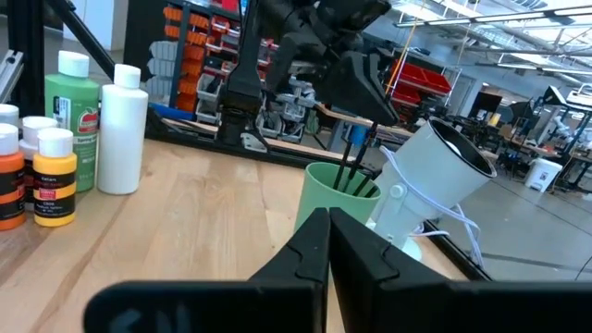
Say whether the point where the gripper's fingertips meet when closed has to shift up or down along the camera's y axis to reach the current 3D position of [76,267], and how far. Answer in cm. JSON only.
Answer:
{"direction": "down", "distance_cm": 7.2}

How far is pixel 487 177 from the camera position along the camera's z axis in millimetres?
355

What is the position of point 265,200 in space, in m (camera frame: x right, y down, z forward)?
(-0.053, 0.052, 0.498)

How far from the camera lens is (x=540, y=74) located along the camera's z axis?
4.75 metres

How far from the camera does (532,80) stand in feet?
15.73

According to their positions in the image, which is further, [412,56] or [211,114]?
[412,56]

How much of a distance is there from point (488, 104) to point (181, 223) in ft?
15.95

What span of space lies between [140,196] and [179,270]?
150mm

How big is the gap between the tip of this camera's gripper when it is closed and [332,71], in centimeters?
21.8

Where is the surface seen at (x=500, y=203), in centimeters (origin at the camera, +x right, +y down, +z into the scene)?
(262.0, 44.3, 385.5)

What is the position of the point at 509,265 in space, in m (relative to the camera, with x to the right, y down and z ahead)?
(1.612, 0.741, 2.276)

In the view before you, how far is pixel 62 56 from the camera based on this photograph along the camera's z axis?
12.58 inches

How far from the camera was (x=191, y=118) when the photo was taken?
86.92 inches

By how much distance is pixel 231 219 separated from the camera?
1.372 ft

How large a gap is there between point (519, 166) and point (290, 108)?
4.94 metres

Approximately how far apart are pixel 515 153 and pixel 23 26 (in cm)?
623.5

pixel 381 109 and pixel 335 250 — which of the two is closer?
pixel 335 250

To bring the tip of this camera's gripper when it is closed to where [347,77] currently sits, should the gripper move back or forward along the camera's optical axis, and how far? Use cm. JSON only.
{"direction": "forward", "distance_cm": 18.8}

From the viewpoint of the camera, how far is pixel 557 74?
4.70 meters

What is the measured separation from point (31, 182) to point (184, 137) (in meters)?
0.32

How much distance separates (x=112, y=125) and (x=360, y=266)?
0.38 metres

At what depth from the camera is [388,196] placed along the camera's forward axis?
40.0 cm

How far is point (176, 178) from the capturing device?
0.48 m

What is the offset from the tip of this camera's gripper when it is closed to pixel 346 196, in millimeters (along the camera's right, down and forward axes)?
(37, 8, 181)

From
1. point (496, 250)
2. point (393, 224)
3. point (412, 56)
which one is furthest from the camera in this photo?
point (412, 56)

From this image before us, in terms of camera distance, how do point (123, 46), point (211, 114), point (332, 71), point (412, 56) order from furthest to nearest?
point (412, 56) > point (123, 46) > point (211, 114) > point (332, 71)

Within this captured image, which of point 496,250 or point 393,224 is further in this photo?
point 496,250
